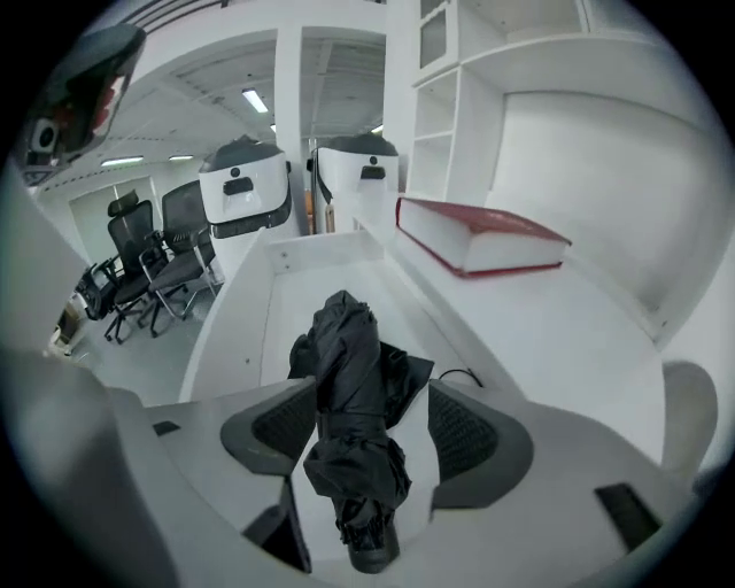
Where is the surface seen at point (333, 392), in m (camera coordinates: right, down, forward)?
(-0.029, 0.076, 0.124)

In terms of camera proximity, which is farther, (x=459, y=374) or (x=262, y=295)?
(x=262, y=295)

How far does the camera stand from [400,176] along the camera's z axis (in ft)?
3.938

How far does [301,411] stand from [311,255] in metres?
0.366

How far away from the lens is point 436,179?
74.6 cm

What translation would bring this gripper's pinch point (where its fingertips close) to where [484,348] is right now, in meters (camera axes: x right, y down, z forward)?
(0.087, -0.015, 0.000)

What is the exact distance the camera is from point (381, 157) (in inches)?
35.96

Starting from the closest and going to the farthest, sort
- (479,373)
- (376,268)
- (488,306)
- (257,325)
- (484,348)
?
(484,348)
(488,306)
(479,373)
(257,325)
(376,268)

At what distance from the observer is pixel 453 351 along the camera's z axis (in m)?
0.244

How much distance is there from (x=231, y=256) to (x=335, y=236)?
91.3cm

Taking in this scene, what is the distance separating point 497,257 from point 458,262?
0.048 meters

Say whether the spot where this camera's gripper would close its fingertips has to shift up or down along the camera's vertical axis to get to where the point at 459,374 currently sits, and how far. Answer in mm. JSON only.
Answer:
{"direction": "down", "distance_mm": 59}

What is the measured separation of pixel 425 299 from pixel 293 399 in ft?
0.923

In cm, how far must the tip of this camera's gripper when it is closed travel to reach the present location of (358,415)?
2.9

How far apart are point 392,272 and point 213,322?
0.349 m

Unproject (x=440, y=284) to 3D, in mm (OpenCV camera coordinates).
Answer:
(66, -10, 156)

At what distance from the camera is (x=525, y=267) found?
0.185 meters

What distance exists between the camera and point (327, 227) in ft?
2.675

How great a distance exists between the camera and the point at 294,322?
0.281m

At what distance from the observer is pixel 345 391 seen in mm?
118

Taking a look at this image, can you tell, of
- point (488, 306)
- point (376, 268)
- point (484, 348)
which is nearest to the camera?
point (484, 348)

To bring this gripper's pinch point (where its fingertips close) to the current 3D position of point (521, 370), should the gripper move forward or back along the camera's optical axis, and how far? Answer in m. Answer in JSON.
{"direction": "back", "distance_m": 0.018}

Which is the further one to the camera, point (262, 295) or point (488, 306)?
point (262, 295)

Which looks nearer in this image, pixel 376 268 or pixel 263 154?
pixel 376 268

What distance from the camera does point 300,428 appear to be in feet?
0.233

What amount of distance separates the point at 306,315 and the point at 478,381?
290mm

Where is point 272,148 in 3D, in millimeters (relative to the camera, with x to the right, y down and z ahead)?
(-557, -835, 743)
